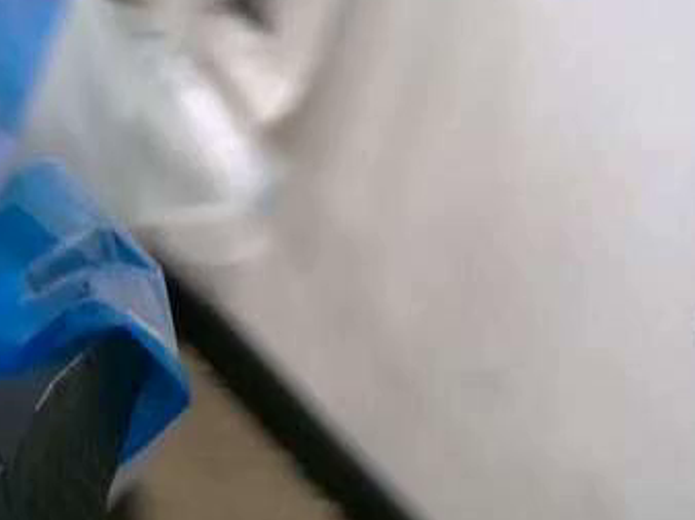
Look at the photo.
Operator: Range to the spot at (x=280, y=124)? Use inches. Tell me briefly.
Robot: The depth of the spot at (x=280, y=124) is 20 in.
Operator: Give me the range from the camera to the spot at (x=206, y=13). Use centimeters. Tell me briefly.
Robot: The camera is separated from the spot at (x=206, y=13) by 49 cm.
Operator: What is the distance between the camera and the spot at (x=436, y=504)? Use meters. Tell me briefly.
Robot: Looking through the camera, the spot at (x=436, y=504) is about 0.49 m away.
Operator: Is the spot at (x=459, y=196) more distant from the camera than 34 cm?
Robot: yes
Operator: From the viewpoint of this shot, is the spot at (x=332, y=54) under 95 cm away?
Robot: yes
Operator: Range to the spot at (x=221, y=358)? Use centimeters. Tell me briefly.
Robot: In this image, the depth of the spot at (x=221, y=358) is roughly 56 cm.
